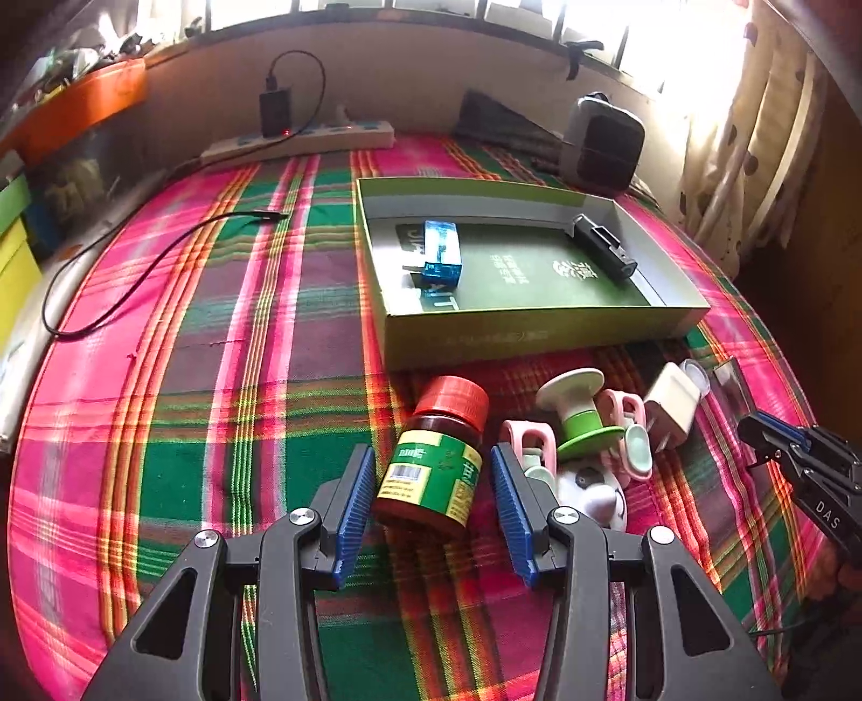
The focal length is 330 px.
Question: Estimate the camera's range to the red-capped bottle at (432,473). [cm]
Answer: About 10.0 cm

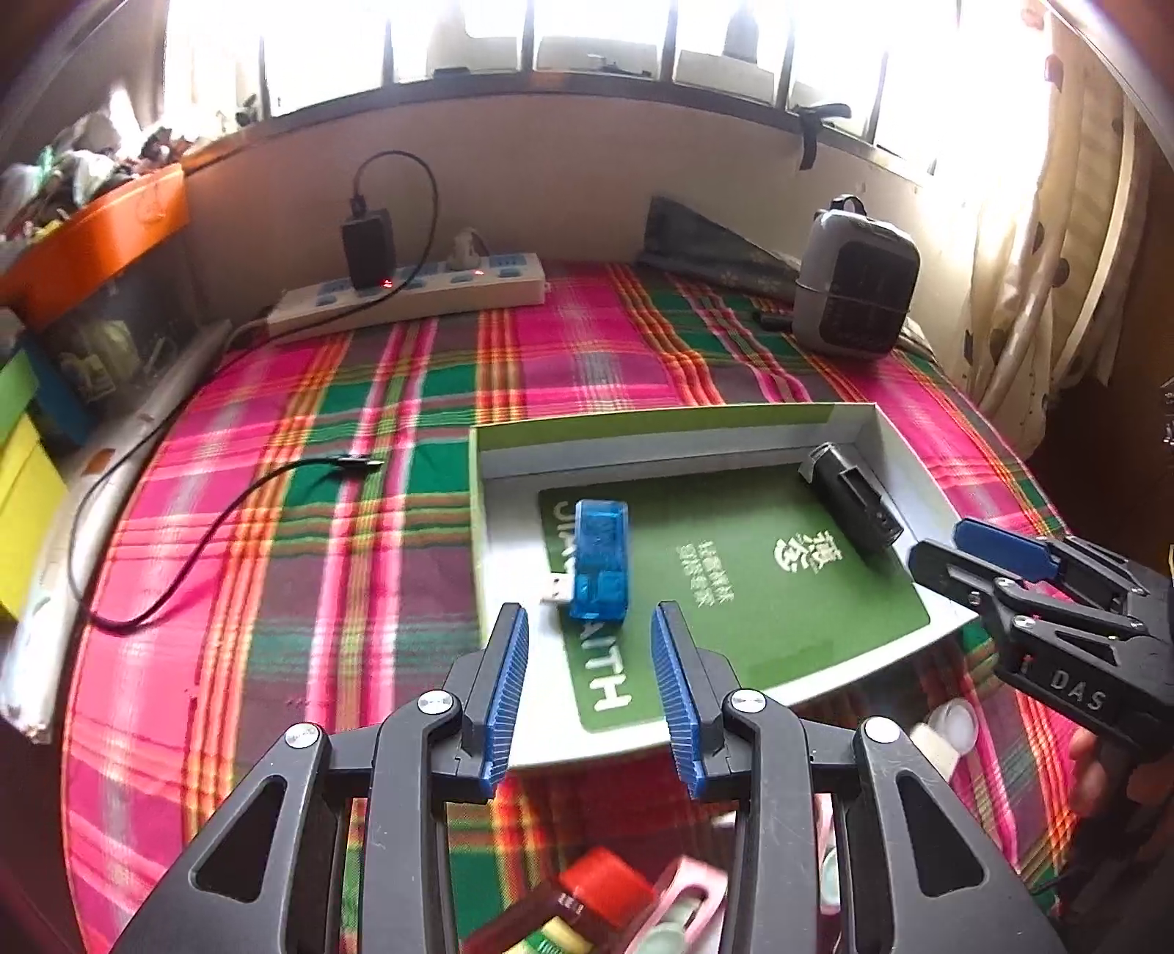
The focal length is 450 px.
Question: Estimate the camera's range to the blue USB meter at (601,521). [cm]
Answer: About 19.2 cm

